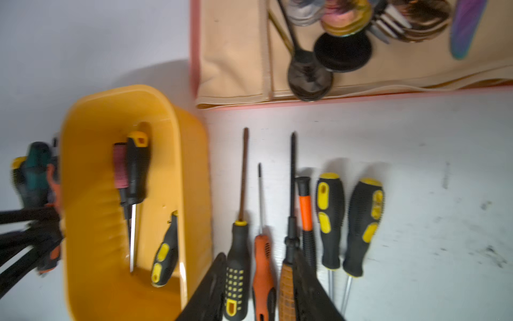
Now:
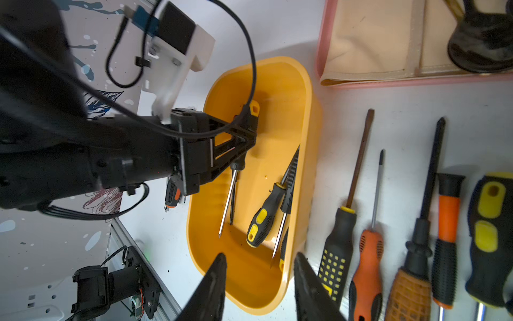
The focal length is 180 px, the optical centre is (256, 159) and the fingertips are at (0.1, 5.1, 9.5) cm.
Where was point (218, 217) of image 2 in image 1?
[116, 265]
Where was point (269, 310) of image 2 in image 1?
out of view
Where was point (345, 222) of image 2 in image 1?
[239, 236]
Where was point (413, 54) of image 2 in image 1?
[266, 80]
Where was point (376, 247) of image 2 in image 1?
[264, 249]
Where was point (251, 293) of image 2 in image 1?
out of view
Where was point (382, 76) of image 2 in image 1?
[246, 100]
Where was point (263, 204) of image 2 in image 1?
[163, 238]
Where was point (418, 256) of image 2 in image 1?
[291, 249]
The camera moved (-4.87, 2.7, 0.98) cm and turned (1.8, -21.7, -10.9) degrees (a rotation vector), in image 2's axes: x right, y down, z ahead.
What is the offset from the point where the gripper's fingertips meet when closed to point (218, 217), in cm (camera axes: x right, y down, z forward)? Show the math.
In image 1: (116, 265)
Lens distortion: small
With the camera's turn undone = (116, 265) rotated by (-1.8, 21.7, 10.9) degrees = (189, 234)
Shift in x = 189 - 218 = -29 px
Pixels from centre = 189 - 256 = -67 px
Depth = (focal length * move right - pixels from centre * move ahead) / shift = (180 * (-4.87) - (-67) * 0.98) / (-29) = (-876.6 - (-65.66)) / (-29) = -810.94 / (-29) = 28.0 cm
Right of the camera ~ -6.0 cm
Down from the camera ~ 8.4 cm
From the fingertips = (right, down, depth) - fingertips = (-6.0, 8.4, 28.0) - (0.1, 5.1, 9.5) = (-6.1, 3.3, 18.5) cm
If I closed now, would that point be between the fingertips? no
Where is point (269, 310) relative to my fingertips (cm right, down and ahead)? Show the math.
In image 1: out of view, so can't triangulate
Estimated depth ~ 16.5 cm
Right of the camera ~ 1.2 cm
Down from the camera ~ 13.0 cm
From the fingertips = (right, down, depth) - fingertips = (1.2, 13.0, 16.5) - (0.1, 5.1, 9.5) = (1.1, 7.9, 7.0) cm
If I closed now, would that point be between the fingertips? no
